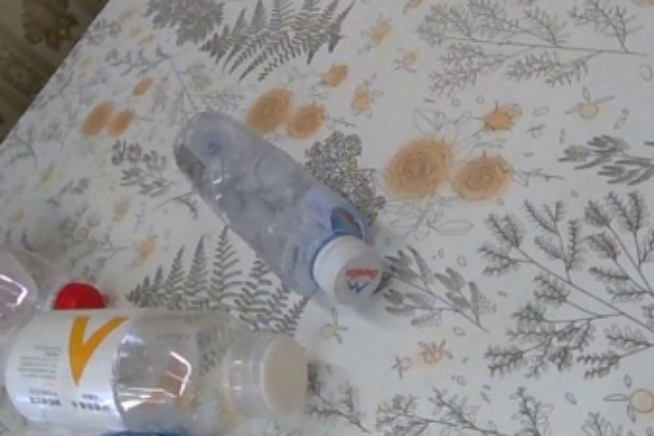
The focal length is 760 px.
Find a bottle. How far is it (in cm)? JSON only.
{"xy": [307, 232], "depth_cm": 39.3}
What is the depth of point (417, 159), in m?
0.437
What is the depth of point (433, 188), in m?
0.418
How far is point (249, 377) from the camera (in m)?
0.353
